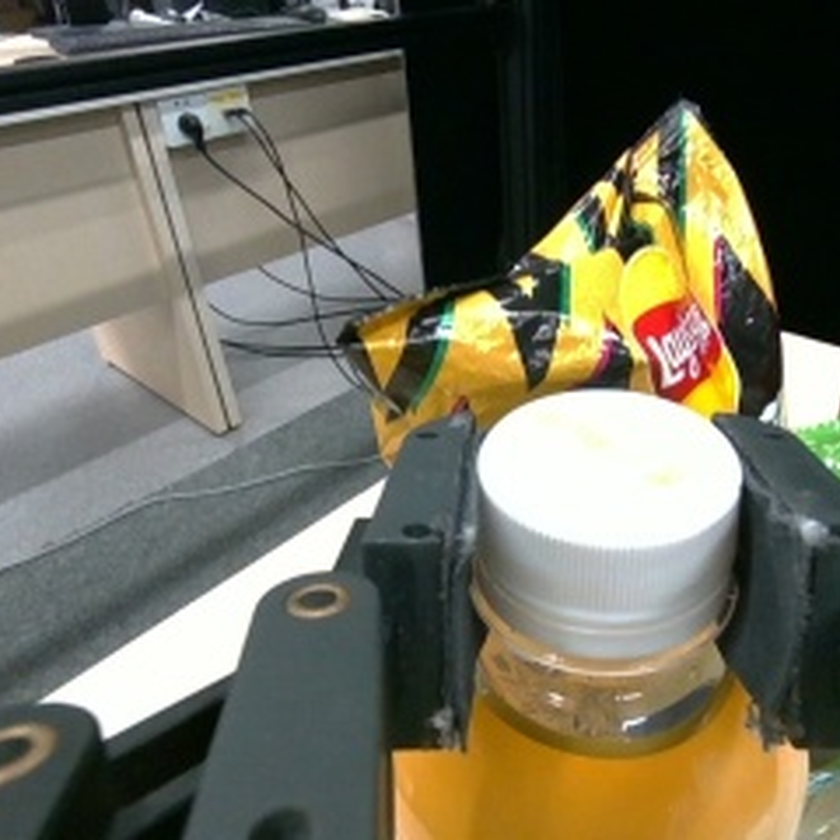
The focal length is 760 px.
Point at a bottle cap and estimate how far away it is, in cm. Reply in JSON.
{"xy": [607, 467], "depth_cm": 8.8}
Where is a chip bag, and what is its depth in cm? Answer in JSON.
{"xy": [631, 306], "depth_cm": 20.1}
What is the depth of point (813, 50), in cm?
102.2
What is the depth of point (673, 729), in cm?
8.9
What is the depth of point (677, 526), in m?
0.08
